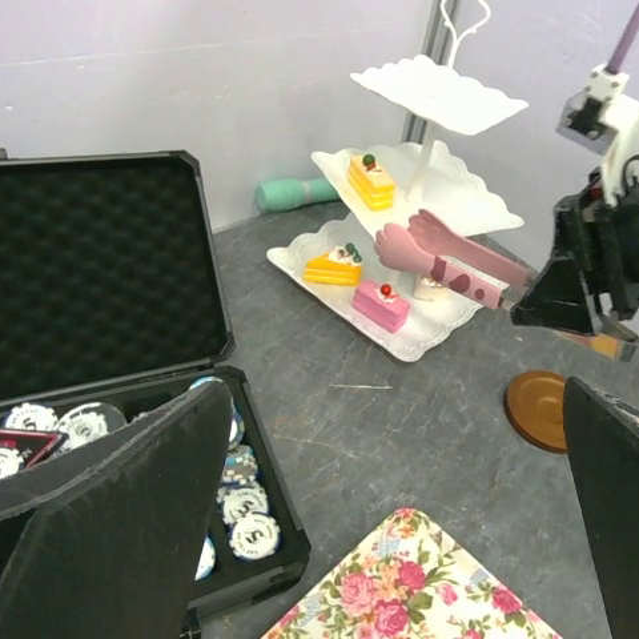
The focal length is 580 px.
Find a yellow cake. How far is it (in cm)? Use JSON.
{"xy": [370, 180], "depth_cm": 64.1}
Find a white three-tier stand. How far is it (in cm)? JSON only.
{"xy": [422, 85], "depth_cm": 62.1}
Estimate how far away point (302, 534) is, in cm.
45.4
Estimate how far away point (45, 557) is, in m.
0.069
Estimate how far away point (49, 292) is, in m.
0.512
